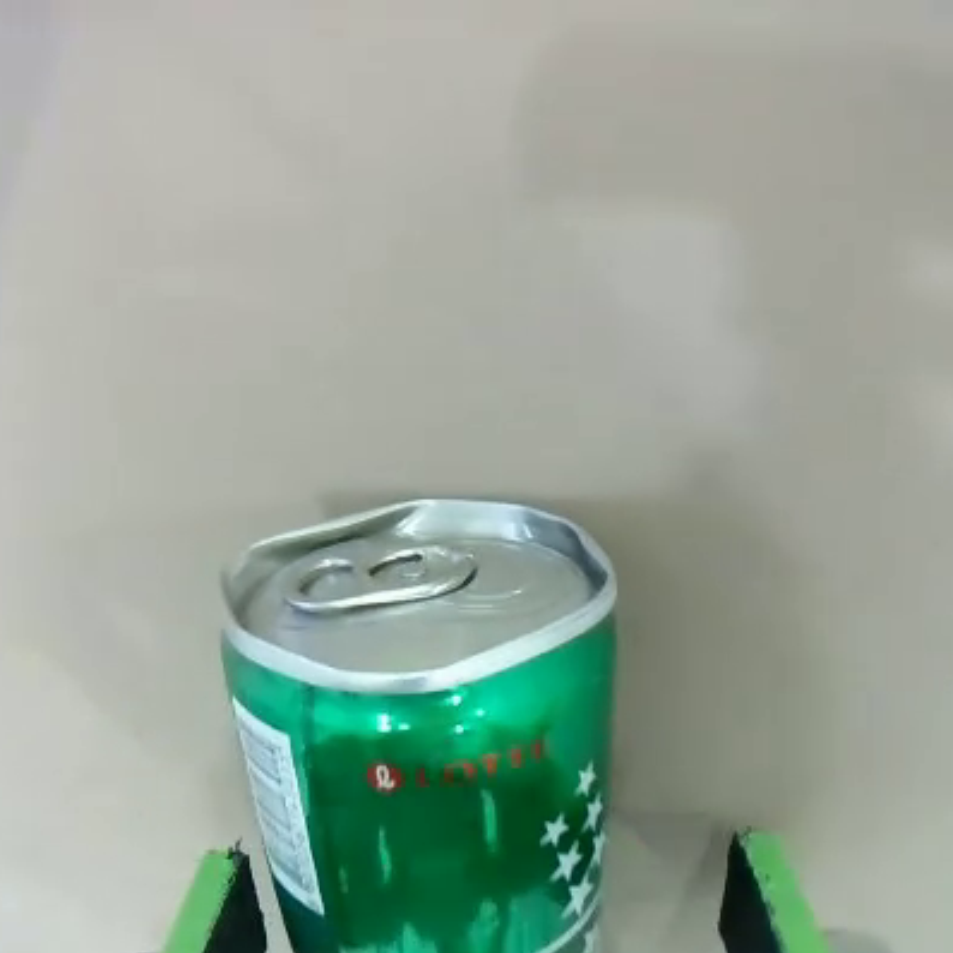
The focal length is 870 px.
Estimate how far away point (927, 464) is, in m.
0.117
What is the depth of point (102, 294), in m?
0.139
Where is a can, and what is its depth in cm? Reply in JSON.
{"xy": [418, 649], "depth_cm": 11.0}
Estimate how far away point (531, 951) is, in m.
0.124
